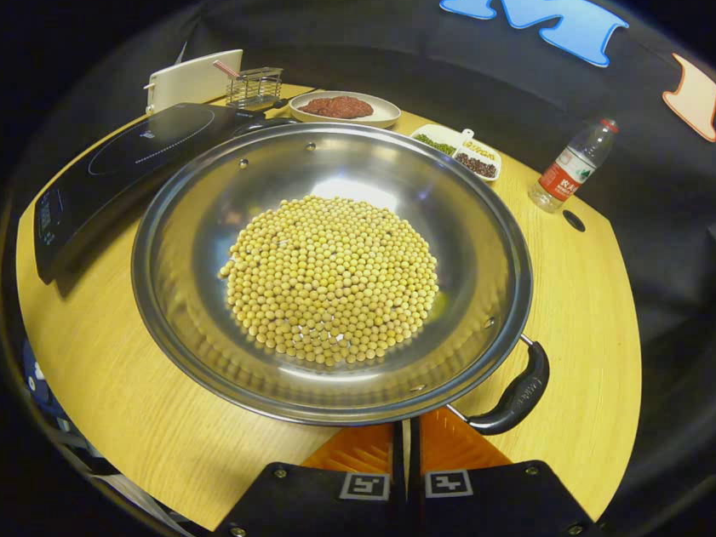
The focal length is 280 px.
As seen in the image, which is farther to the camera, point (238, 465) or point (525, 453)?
point (525, 453)

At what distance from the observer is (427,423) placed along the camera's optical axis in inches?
3.86

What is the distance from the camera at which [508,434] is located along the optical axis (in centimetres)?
15.1

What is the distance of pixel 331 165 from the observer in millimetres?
227

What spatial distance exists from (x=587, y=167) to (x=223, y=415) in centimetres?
52.0

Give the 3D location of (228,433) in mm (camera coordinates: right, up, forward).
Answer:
(-86, -112, 127)

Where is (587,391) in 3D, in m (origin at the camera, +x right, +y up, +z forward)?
(0.225, -0.139, 0.175)

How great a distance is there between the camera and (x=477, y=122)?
0.458 metres

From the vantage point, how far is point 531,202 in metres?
0.369

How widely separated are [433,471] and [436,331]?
11.4 cm

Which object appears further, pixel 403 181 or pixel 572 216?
pixel 572 216

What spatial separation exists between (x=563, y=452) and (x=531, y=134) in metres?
0.597

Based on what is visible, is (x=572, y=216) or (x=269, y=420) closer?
(x=269, y=420)

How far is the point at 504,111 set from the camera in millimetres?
407

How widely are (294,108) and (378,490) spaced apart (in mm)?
502

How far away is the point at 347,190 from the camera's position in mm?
234

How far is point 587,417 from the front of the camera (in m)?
0.155
